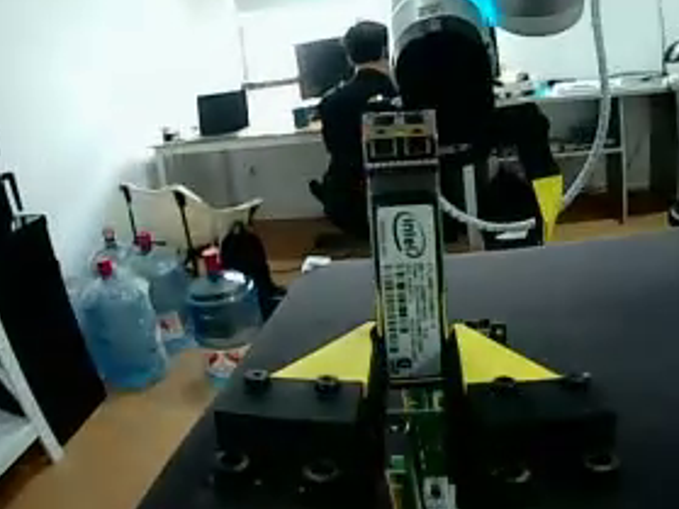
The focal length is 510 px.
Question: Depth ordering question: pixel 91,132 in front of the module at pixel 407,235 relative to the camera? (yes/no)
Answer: No.

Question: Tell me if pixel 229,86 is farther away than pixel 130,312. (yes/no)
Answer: Yes.

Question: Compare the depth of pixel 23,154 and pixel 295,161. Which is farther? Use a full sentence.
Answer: For pixel 23,154 versus pixel 295,161, the deeper object is pixel 295,161.

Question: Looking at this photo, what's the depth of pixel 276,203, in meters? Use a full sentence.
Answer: The estimated depth of pixel 276,203 from the camera is 3.53 m.

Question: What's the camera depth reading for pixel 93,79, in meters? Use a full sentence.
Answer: Measured from the camera, pixel 93,79 is 2.30 m away.

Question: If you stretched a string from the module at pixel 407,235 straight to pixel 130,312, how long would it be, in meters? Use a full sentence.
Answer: A string stretched from the module at pixel 407,235 to pixel 130,312 would measure 1.86 m.

